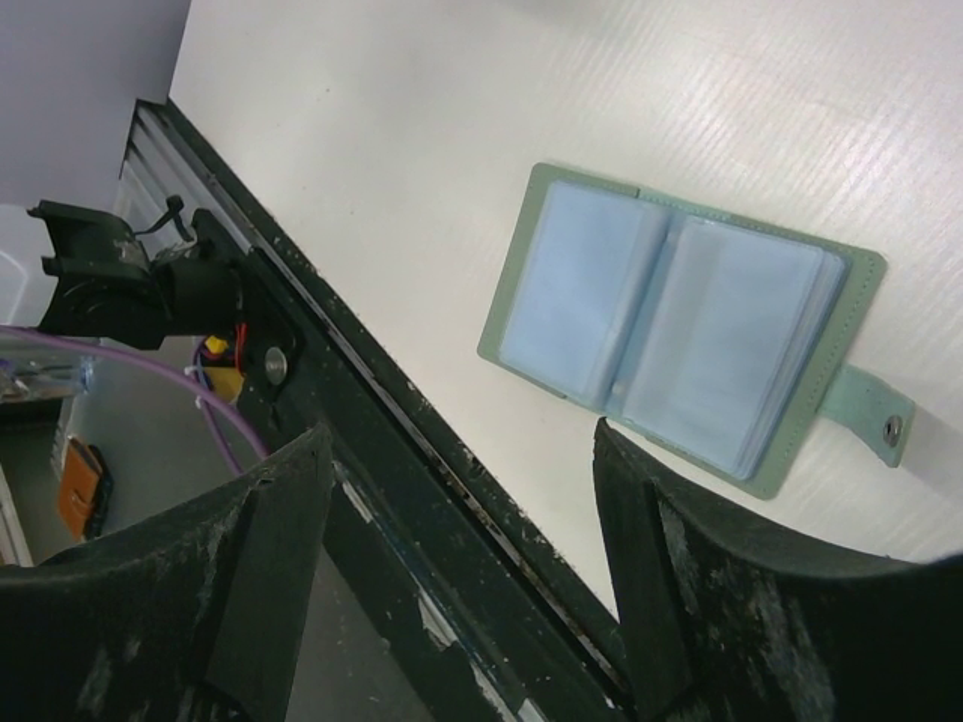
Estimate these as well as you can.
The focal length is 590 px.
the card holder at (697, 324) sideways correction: Right by 94 mm.
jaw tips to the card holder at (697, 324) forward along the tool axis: 88 mm.
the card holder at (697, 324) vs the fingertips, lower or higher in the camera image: Higher.
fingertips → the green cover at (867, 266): 166 mm.
